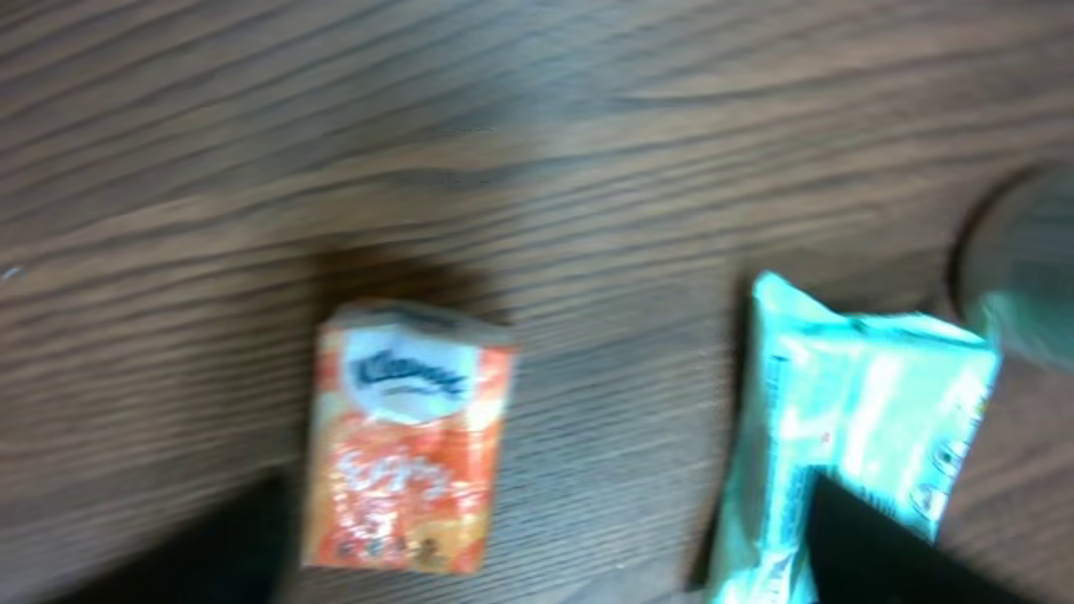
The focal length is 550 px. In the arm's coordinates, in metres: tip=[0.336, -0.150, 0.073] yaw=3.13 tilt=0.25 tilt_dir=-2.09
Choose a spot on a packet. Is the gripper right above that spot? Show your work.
Packet: pixel (866, 385)
Where the gripper would land: (510, 377)
Gap right in the image: about 0.108 m
Gap up in the image: about -0.007 m
Image right, in the arm's axes = (cos(yaw), sin(yaw)) = (cos(3.13), sin(3.13)) = (-1.000, 0.012)
Image up, in the arm's axes = (-sin(yaw), cos(yaw)) = (-0.012, -1.000)
Move = gap right * image right + gap up * image up = 0.108 * (-1.000, 0.012) + (-0.007) * (-0.012, -1.000) = (-0.108, 0.008) m
Goal = tip + move = (0.336, -0.150) + (-0.108, 0.008) = (0.228, -0.142) m
Length of the move = sqrt((-0.108)^2 + 0.008^2) = 0.108 m
Lined up (within 0.02 m)? 0.108 >= 0.02, so no
